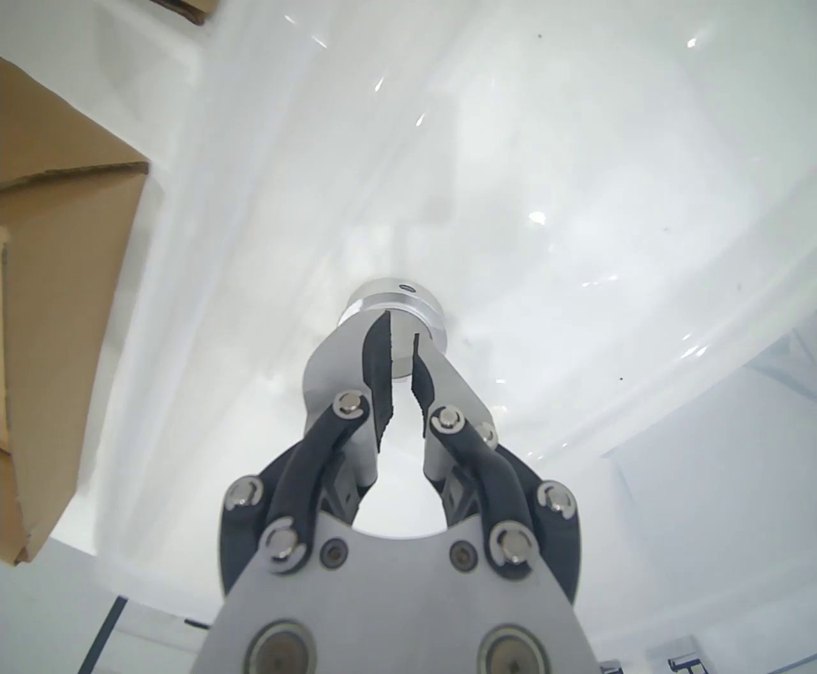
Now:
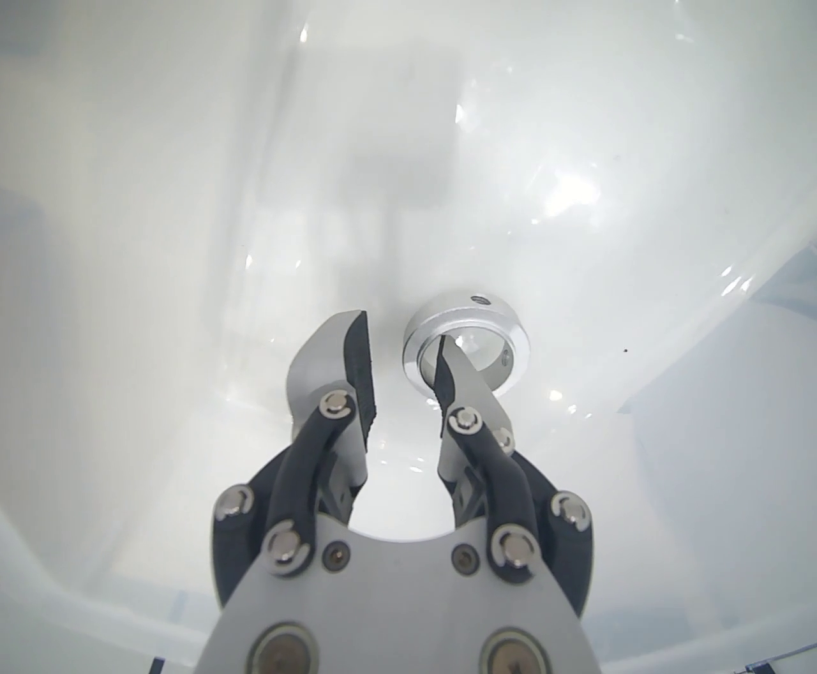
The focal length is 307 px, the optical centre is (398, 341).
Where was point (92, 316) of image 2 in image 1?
[187, 281]
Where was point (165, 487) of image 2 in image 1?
[179, 461]
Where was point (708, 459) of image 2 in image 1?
[687, 503]
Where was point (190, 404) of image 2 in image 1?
[244, 380]
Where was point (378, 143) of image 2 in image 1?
[493, 191]
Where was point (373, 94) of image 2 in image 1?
[500, 154]
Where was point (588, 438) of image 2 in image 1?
[590, 468]
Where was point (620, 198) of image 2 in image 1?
[659, 267]
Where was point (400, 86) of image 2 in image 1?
[522, 153]
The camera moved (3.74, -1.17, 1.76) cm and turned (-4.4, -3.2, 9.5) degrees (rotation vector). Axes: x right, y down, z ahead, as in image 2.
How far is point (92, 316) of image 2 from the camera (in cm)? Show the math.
In image 1: (187, 281)
Lens distortion: too large to triangulate
Estimated depth ≈ 12.3 cm
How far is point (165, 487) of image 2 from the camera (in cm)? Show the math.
In image 1: (179, 461)
Lens distortion: too large to triangulate
Estimated depth ≈ 21.0 cm
